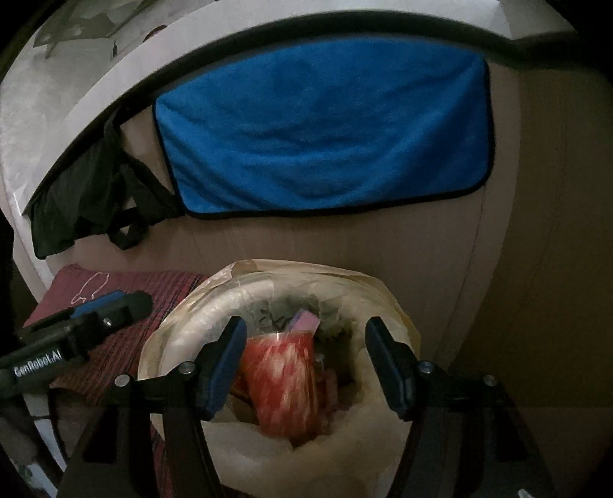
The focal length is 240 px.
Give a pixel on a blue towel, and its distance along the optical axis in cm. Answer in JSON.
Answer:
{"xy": [326, 134], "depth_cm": 18.7}

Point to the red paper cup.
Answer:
(283, 383)

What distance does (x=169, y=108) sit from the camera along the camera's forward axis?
0.185 metres

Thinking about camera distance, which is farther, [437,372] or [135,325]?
[135,325]

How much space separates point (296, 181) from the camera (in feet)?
0.705

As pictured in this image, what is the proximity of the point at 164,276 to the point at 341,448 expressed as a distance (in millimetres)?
345

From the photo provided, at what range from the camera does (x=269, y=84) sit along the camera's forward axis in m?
0.167

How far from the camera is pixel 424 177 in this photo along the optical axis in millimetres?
192

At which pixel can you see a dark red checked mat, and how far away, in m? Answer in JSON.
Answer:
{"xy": [167, 290], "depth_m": 0.302}

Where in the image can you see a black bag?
(84,191)

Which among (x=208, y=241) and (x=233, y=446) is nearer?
(x=233, y=446)

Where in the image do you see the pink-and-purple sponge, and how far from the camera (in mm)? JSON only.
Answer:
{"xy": [304, 321], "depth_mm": 260}

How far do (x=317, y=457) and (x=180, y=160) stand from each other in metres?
0.295

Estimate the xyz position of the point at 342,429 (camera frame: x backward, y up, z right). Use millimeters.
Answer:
(-130, -118, 26)

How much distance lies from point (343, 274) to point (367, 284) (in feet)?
0.100

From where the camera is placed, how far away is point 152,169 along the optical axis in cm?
24.2

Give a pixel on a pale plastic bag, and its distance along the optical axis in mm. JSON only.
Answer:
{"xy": [184, 337], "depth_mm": 218}

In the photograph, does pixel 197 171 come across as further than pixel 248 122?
Yes

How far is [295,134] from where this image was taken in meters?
0.191

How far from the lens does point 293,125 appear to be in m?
0.187

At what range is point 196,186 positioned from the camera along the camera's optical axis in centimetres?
23.3

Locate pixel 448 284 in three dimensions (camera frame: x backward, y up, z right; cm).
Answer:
(-26.8, -3.3, 18.8)

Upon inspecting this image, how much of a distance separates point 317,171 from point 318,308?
5.75 inches
